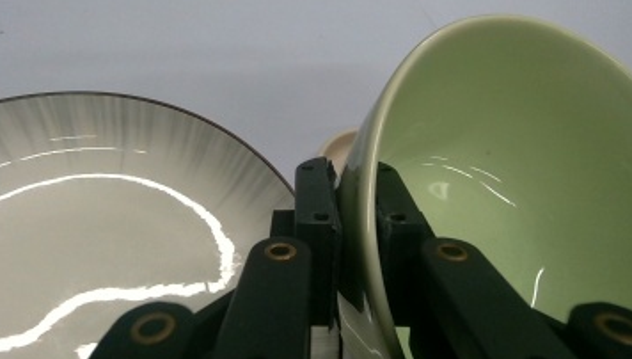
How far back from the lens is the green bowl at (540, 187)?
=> 13.1 cm.
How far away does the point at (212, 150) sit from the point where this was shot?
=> 16.8 cm.
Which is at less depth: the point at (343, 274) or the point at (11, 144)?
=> The point at (343, 274).
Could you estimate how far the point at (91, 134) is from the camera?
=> 16.0 cm.
